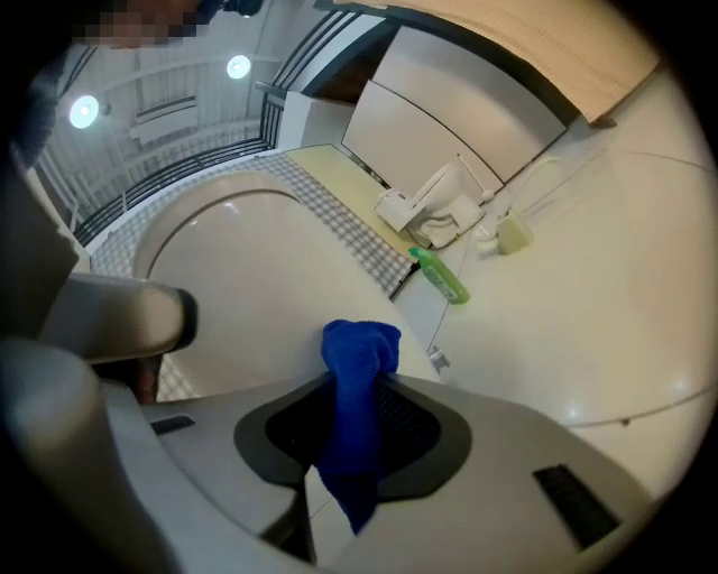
(1) Estimate how far from the lens pixel [412, 268] is. Give it in feet. Just the number.
Solution: 4.3
(2) If I drew a straight line from pixel [338, 219] to pixel [412, 268], how long would it be (feet)? Just the number.
Solution: 2.3
(3) Does pixel [314, 153] sit beyond the 2.4 feet mark from the camera? Reply YES or NO.
Solution: YES
(4) Say whether pixel [338, 219] is located less than 6 feet from the camera that shot this. Reply YES or NO.
Solution: YES
